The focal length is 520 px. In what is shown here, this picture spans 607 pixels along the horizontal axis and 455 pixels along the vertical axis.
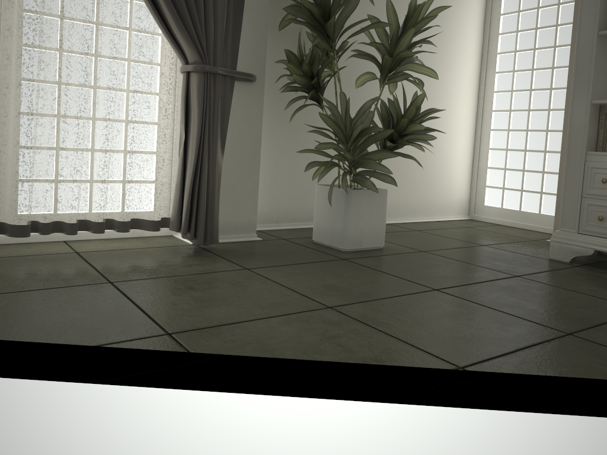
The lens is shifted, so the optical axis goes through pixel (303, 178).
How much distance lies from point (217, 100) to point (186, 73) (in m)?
0.20

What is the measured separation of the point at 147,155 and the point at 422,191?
254cm

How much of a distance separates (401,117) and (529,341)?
5.45 feet

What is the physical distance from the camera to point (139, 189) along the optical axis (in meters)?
2.71

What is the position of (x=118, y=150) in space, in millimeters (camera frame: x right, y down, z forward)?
(-934, -141, 2639)

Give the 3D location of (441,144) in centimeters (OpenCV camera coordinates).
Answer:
(119, -29, 454)

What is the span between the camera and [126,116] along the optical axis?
2587mm

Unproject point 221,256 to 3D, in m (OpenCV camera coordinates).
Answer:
(-0.42, 0.40, 2.65)

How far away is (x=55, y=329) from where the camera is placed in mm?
1543

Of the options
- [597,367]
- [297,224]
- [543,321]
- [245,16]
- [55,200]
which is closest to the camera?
[597,367]

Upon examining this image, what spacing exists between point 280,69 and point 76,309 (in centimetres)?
222

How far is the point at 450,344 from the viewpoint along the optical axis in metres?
1.62

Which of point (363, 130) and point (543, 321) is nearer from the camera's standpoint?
point (543, 321)

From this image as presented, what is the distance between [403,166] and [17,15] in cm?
295

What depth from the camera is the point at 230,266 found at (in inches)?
96.6

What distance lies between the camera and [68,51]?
2454mm

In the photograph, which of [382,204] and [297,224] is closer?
[382,204]

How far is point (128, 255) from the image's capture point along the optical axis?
2538 mm

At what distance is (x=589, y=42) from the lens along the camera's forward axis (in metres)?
3.00

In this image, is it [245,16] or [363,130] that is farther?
[245,16]

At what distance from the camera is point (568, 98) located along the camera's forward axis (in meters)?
3.75

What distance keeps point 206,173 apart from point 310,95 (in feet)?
2.83

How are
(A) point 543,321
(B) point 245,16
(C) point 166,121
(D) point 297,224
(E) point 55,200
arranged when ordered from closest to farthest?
(A) point 543,321
(E) point 55,200
(C) point 166,121
(B) point 245,16
(D) point 297,224
